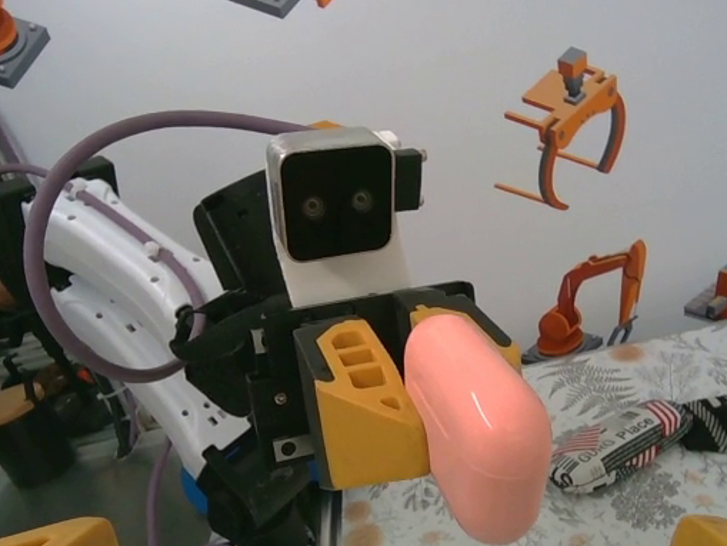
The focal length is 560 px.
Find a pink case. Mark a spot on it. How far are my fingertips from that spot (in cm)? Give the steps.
Where the fingertips would meet: pixel (394, 545), depth ≈ 9.4 cm
Pink case: pixel (476, 429), depth ≈ 12.3 cm
Ahead = object depth - fingertip depth = 12.3 - 9.4 = 2.9 cm
Right of the fingertips ≈ 1.8 cm
Down from the fingertips ≈ -1.5 cm
Distance = sqrt(ahead^2 + right^2 + down^2) = sqrt(2.9^2 + 1.8^2 + (-1.5)^2) = 3.7 cm
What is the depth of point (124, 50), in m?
0.614
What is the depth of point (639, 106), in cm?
67.7
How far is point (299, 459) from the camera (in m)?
0.229
